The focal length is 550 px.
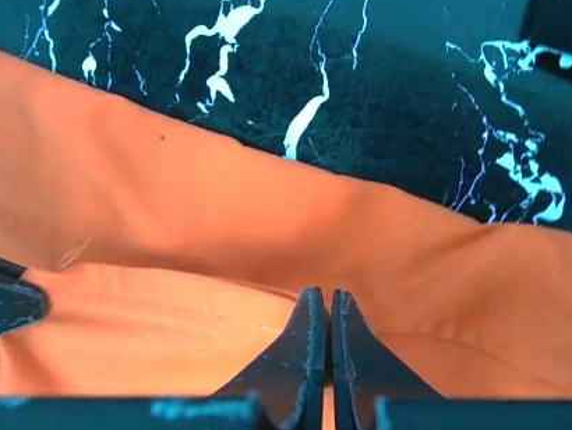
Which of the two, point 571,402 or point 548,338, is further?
point 548,338

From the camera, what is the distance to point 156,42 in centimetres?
22.8

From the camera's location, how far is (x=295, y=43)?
0.216 m

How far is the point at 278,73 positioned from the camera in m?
0.217

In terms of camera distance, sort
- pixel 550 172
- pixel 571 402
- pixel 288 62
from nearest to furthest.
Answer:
pixel 571 402 < pixel 550 172 < pixel 288 62

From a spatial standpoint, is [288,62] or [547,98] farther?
[288,62]

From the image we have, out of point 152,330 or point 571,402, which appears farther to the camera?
point 152,330

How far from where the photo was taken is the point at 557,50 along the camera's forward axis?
186mm

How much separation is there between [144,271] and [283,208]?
0.180ft

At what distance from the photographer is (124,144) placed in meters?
0.223

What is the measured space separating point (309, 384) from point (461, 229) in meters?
0.124

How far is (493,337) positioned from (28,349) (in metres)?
0.172

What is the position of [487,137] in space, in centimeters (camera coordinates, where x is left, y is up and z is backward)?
(-7.6, 2.9, -20.0)

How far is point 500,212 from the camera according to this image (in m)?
0.199

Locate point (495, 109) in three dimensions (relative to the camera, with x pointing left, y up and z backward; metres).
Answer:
(-0.079, 0.039, -0.199)

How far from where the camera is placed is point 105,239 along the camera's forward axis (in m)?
0.227

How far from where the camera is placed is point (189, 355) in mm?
203

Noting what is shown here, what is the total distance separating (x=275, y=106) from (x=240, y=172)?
0.099ft

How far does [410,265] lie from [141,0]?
5.97 inches

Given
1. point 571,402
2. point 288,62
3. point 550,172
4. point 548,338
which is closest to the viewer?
point 571,402

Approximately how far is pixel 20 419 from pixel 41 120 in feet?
0.720

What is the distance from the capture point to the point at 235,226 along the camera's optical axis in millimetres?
212

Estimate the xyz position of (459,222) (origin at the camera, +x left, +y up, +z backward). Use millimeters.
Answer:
(-63, -3, -193)
